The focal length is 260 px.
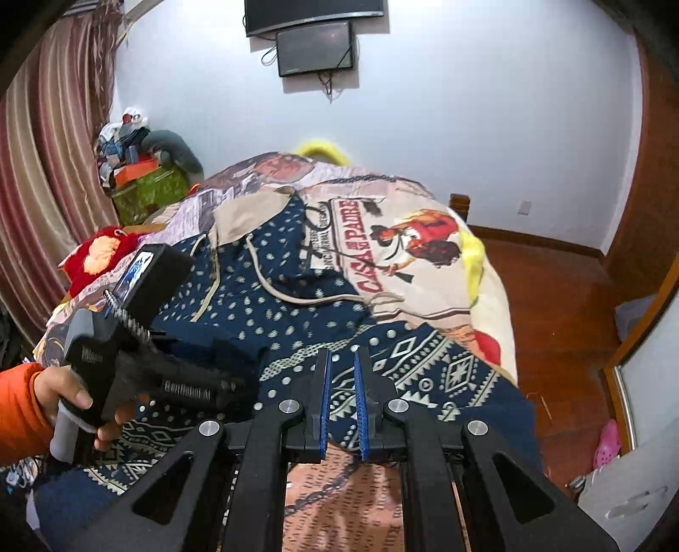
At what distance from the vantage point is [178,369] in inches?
5.83

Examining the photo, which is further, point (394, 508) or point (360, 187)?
point (360, 187)

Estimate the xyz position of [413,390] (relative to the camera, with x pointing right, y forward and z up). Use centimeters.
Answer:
(6.2, 20.6, -8.9)

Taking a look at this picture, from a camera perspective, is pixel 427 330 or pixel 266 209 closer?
pixel 427 330

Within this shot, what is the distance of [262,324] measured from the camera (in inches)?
11.98

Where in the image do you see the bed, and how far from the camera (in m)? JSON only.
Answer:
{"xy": [424, 254], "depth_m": 0.398}

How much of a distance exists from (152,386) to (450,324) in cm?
31.7

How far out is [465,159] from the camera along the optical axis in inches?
48.27

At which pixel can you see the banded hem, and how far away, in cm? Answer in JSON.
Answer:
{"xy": [424, 373], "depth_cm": 21.0}

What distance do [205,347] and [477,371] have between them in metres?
0.28

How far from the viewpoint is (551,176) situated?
1106 millimetres

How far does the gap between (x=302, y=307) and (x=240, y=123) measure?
5.037 ft

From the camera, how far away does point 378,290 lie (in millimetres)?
349

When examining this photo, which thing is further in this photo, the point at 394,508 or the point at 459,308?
the point at 459,308

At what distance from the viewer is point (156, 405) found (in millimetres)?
222

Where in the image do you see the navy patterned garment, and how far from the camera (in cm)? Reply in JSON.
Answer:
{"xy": [324, 309], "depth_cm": 30.5}

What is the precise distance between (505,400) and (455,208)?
733 millimetres

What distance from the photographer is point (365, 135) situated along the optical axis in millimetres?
1267

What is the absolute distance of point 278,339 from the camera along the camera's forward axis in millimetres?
283

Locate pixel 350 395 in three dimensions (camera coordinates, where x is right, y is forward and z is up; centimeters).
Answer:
(0.7, 20.3, -9.0)

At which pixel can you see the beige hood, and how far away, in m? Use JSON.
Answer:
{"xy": [246, 212], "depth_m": 0.432}
